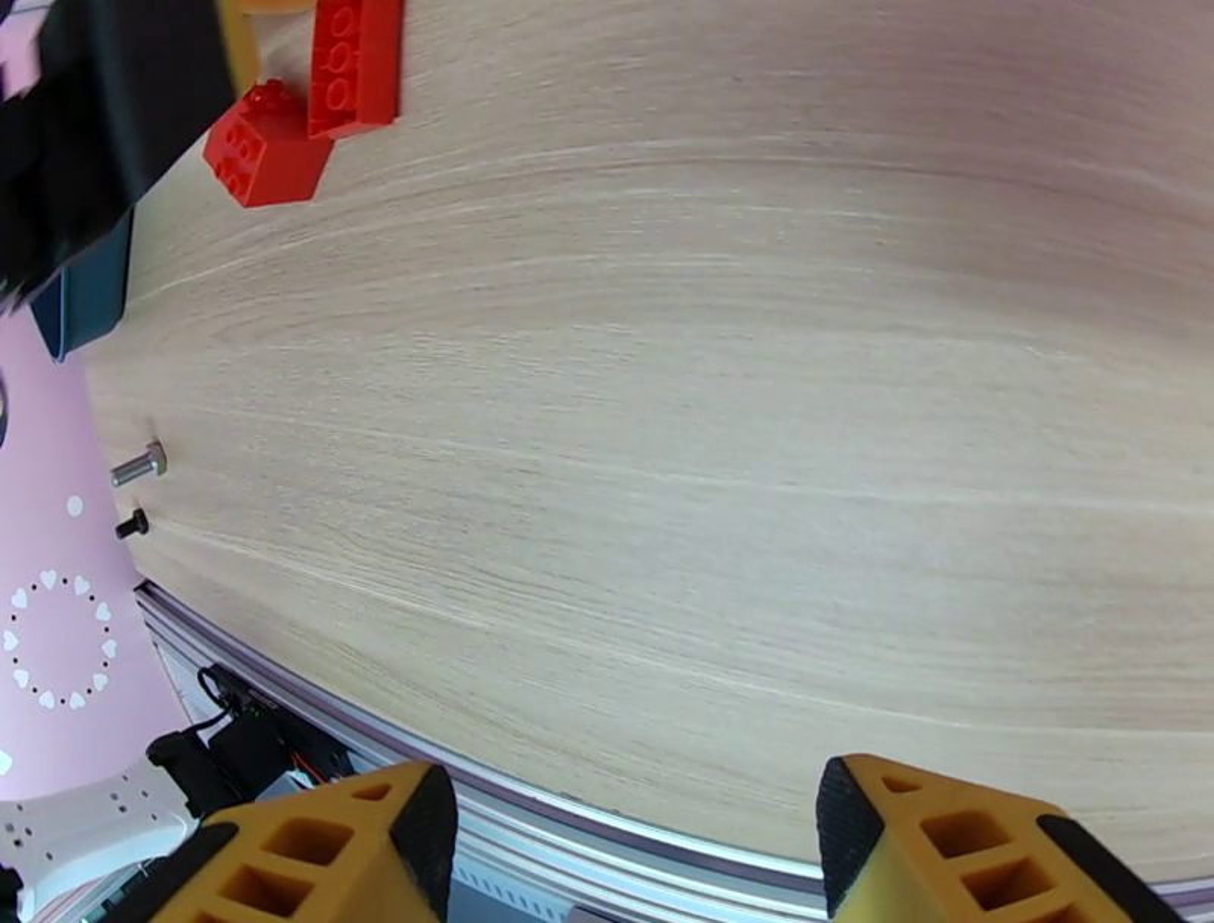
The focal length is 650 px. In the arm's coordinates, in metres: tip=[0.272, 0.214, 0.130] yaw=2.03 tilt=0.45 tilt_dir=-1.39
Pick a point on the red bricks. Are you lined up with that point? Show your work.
Red bricks: pixel (275, 140)
Spot straight below the gripper: (801, 508)
Gap right in the image: about -0.193 m
Gap up in the image: about 0.135 m
Image right, in the arm's axes = (cos(yaw), sin(yaw)) = (cos(2.03), sin(2.03)) = (-0.443, 0.896)
Image up, in the arm's axes = (-sin(yaw), cos(yaw)) = (-0.896, -0.443)
Move = gap right * image right + gap up * image up = -0.193 * (-0.443, 0.896) + 0.135 * (-0.896, -0.443) = (-0.035, -0.233) m
Goal = tip + move = (0.272, 0.214) + (-0.035, -0.233) = (0.237, -0.019) m
Distance to move = sqrt((-0.035)^2 + (-0.233)^2) = 0.236 m
Lined up (within 0.02 m)? 0.236 >= 0.02, so no
